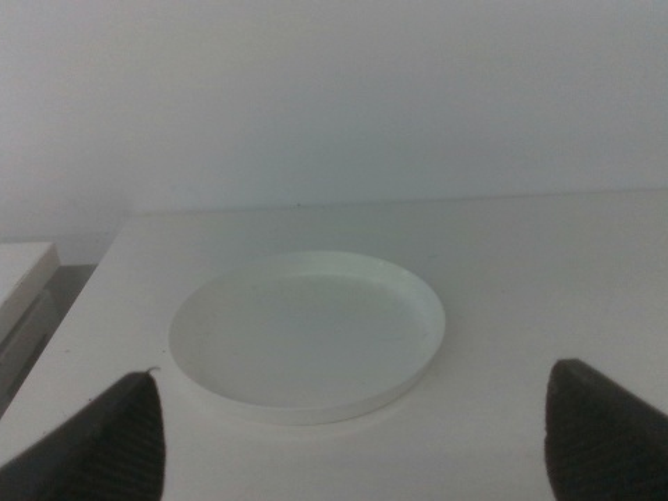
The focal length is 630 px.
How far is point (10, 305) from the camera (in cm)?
50.2
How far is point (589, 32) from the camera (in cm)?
55.7
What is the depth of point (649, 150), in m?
0.611
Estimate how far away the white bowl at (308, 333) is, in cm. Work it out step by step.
Actual size ≈ 17.6 cm
Edge pixels: (170, 338), (441, 338)
Size in pixels = 441 - 170 = 271 px
Depth = focal length * actual size / size in pixels = 630 * 17.6 / 271 = 40.9 cm
